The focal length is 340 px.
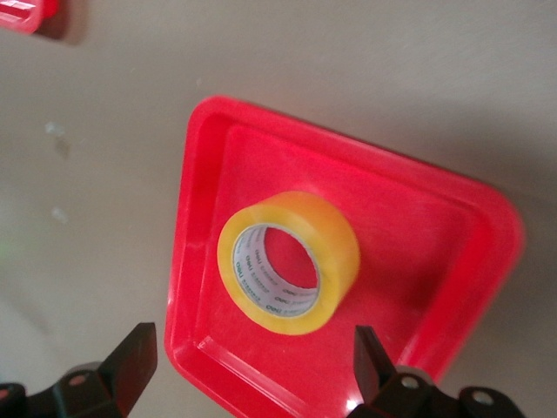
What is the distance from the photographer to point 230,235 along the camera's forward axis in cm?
28.0

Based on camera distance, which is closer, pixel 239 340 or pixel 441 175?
pixel 441 175

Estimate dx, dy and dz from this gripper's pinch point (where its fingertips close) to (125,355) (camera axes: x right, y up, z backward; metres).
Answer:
(-0.046, 0.007, 0.042)

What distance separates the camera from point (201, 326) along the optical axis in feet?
1.343

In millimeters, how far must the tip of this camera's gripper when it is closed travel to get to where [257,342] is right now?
226

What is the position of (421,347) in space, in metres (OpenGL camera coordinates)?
(0.113, -0.109, -0.268)

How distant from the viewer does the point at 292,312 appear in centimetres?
28.0

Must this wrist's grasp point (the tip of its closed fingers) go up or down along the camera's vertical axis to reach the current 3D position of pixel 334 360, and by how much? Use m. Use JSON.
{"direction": "down", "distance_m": 0.086}

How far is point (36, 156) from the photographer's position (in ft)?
1.601

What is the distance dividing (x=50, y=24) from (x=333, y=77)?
362 mm

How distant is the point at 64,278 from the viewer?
549mm

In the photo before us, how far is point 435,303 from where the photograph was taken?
25.9 centimetres

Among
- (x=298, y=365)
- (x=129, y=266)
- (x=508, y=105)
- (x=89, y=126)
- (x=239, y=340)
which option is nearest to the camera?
(x=508, y=105)

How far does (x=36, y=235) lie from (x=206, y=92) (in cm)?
44.3

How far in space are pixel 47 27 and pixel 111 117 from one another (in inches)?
5.44

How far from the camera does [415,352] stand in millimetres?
275

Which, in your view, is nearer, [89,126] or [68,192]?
[89,126]

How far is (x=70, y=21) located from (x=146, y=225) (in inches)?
9.67

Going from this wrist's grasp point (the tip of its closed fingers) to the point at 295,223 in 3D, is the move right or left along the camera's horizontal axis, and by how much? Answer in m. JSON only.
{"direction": "right", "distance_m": 0.022}

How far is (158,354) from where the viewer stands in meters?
0.474

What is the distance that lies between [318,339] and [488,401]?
0.248 metres

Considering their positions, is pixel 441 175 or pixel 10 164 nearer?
pixel 441 175

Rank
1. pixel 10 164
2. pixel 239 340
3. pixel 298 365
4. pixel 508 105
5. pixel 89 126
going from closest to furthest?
1. pixel 508 105
2. pixel 298 365
3. pixel 239 340
4. pixel 89 126
5. pixel 10 164

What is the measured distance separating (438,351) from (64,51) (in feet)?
1.623

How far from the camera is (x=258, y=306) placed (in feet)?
0.944

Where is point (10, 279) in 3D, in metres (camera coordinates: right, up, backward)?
(-0.533, -0.138, -0.659)

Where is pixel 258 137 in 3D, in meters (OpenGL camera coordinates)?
(-0.020, 0.065, -0.298)
